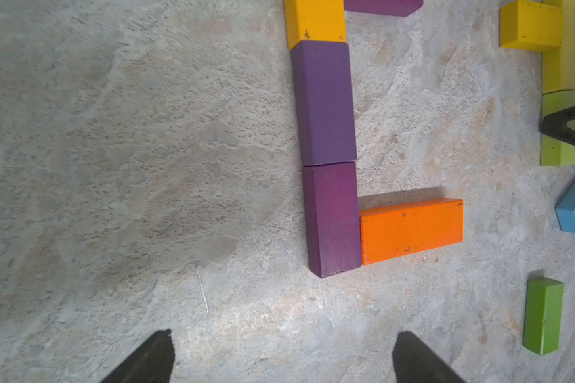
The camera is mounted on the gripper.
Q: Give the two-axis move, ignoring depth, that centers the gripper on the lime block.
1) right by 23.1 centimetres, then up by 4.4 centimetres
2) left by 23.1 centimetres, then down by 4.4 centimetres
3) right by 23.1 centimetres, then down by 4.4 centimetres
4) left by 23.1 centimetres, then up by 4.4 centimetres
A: 1
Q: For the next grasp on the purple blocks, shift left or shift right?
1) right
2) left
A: 1
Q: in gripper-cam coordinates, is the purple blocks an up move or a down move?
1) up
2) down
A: 1
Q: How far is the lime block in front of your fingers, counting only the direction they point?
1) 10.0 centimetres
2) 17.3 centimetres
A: 2
